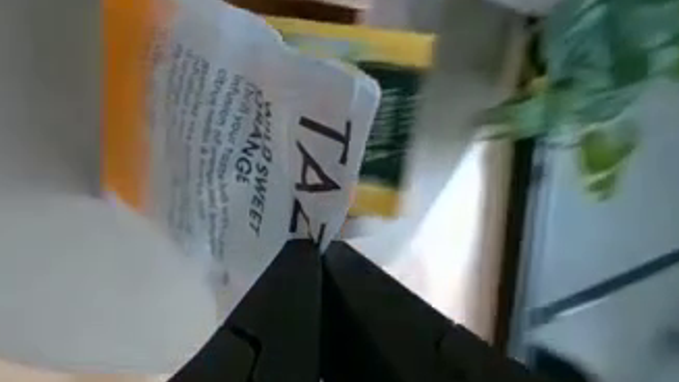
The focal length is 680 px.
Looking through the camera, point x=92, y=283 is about 0.24 m away.
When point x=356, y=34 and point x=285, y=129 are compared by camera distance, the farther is point x=356, y=34.
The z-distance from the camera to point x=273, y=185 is 0.11 m.
